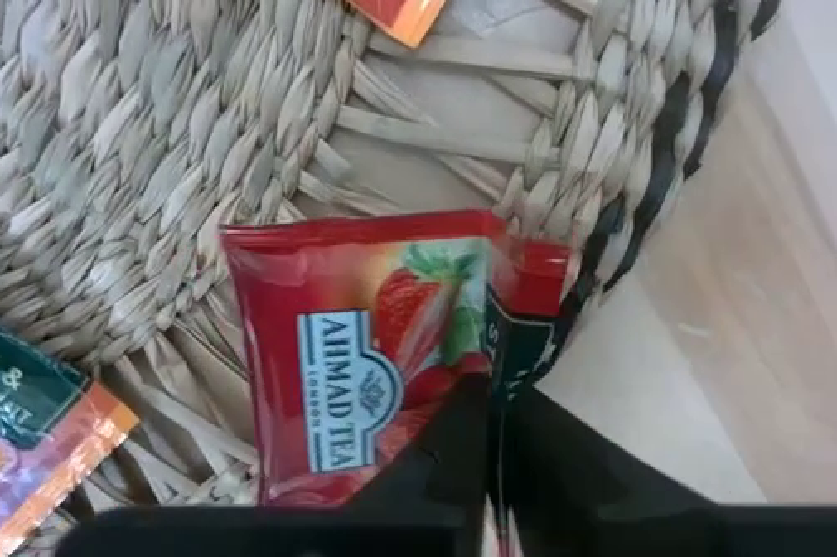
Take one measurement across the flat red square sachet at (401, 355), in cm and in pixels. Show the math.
Actual size ≈ 5.2 cm
Endpoints: (250, 370), (547, 341)
Size in pixels = √((547 - 250)² + (370 - 341)²) = 298 px
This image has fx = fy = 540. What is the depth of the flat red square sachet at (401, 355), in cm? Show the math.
Distance from the camera = focal length · actual size / size in pixels = 540 · 5.2 / 298 = 9.4 cm
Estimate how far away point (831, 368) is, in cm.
10.7
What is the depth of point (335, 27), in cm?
8.4
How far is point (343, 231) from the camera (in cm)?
9.0
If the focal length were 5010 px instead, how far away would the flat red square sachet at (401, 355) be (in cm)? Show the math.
Distance from the camera = focal length · actual size / size in pixels = 5010 · 5.2 / 298 = 87.4 cm
